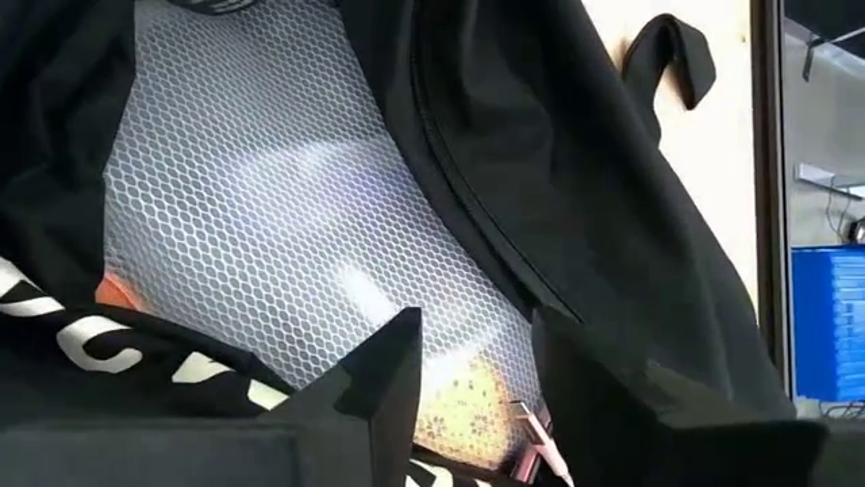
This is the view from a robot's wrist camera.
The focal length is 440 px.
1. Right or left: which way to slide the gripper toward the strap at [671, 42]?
Easy: right.
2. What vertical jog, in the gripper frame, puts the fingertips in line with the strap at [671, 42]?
It's 89 mm up in the gripper's frame.
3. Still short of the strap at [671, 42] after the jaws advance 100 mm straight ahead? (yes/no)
yes
